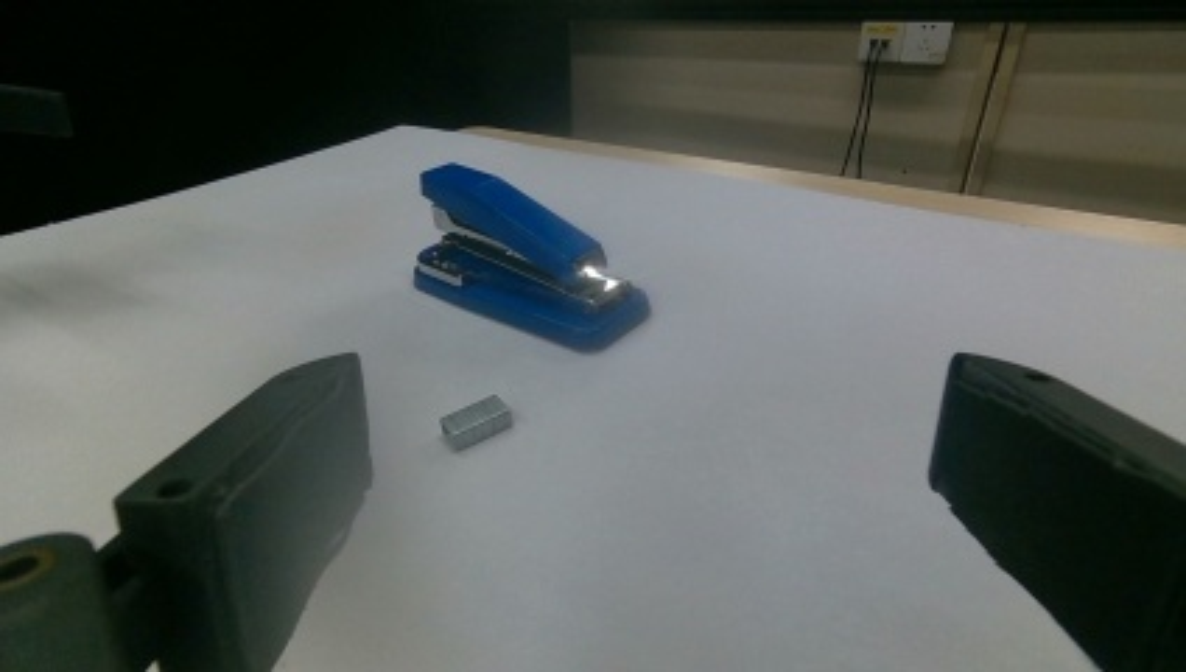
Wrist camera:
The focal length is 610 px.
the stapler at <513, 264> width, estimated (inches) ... 2
